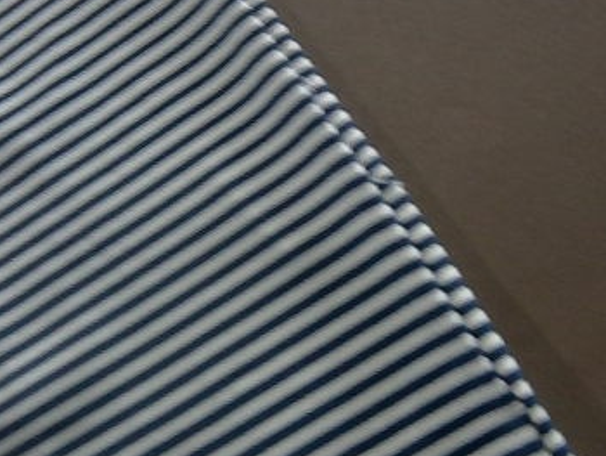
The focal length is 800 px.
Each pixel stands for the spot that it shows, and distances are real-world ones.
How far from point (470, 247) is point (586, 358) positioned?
0.125ft

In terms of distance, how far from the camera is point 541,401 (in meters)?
0.197

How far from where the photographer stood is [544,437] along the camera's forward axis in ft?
0.609

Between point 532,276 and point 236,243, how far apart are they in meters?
0.076

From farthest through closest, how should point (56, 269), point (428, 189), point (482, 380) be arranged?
point (56, 269), point (428, 189), point (482, 380)

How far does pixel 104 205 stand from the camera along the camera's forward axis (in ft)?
0.744

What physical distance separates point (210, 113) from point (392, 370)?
83 millimetres

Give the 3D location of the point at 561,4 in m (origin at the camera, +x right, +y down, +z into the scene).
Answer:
(0.068, -0.059, 0.205)

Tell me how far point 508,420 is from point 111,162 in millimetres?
125

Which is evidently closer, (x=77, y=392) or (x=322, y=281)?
(x=322, y=281)

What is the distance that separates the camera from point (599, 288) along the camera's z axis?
19.6 centimetres

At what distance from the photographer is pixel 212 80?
0.718ft

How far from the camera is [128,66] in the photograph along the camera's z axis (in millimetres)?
229

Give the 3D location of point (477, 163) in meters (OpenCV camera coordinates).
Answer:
(0.045, -0.017, 0.207)

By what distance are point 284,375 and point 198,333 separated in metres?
0.026

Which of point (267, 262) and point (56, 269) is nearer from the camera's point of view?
point (267, 262)

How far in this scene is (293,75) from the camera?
0.697 feet

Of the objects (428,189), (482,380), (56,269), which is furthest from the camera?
(56,269)

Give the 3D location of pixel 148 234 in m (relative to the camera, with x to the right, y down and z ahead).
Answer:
(-0.042, 0.002, 0.221)

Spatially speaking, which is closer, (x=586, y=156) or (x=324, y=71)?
(x=586, y=156)

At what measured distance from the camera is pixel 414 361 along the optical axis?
7.62 inches

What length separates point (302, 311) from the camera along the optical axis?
20.3 cm

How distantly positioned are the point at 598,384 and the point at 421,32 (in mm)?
101
